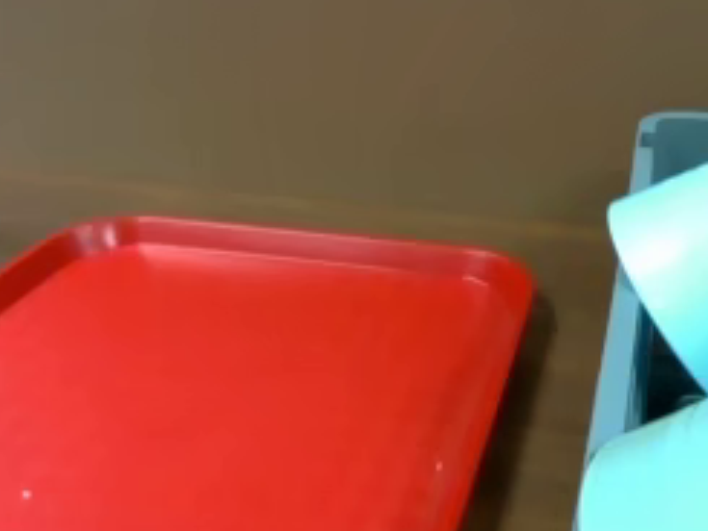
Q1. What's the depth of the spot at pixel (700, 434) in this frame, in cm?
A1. ~20.5 centimeters.

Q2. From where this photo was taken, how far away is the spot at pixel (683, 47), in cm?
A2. ~55.4 centimeters.

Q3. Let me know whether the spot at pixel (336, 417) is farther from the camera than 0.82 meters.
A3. Nope.

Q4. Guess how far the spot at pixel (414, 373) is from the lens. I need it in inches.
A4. ~18.4 inches.

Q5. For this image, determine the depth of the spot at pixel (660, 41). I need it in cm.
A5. ~55.7 centimeters.

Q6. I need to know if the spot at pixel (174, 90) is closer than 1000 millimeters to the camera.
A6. Yep.

